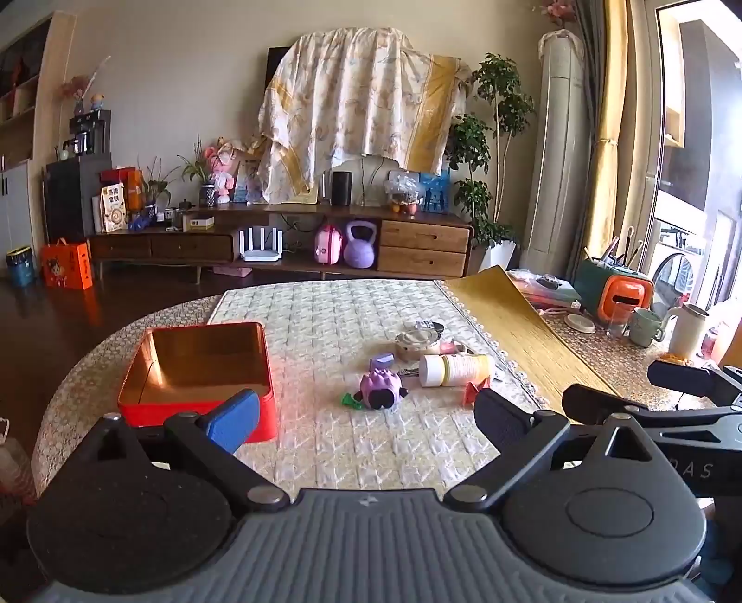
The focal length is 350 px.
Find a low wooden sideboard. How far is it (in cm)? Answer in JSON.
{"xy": [421, 246], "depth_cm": 189.7}
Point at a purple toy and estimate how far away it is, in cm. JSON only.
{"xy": [382, 390], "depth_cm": 41.5}
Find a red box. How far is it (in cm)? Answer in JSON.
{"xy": [181, 369], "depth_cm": 46.1}
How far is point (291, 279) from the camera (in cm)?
214.0
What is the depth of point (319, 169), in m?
1.923
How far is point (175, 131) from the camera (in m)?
1.855
